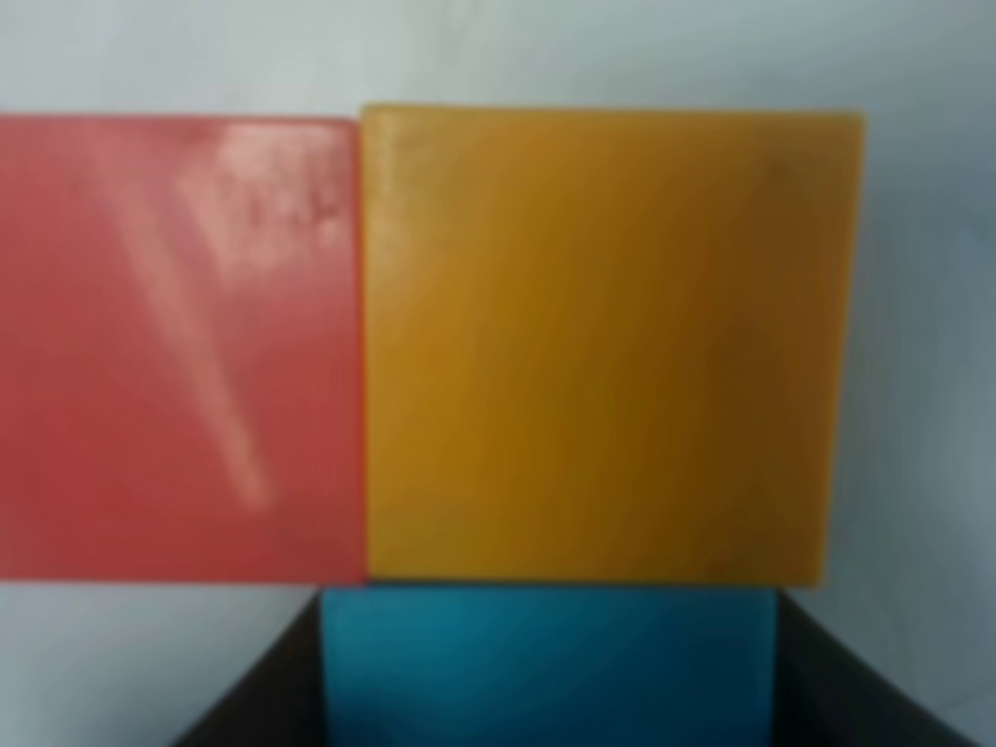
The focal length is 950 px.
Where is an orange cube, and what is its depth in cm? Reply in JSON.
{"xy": [599, 344], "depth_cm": 8.2}
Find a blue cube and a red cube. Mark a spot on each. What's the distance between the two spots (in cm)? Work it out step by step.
Blue cube: at (545, 662), depth ≈ 9.1 cm
Red cube: at (179, 350), depth ≈ 8.4 cm
Offset in the image plane ≈ 4.4 cm
Depth offset = 9.1 − 8.4 = 0.7 cm
Distance = √(offset in the image plane² + depth offset²) = √(4.4² + 0.7²) = 4.5 cm
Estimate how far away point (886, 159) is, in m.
0.113
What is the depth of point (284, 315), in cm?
8.3
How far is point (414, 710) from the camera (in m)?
0.093
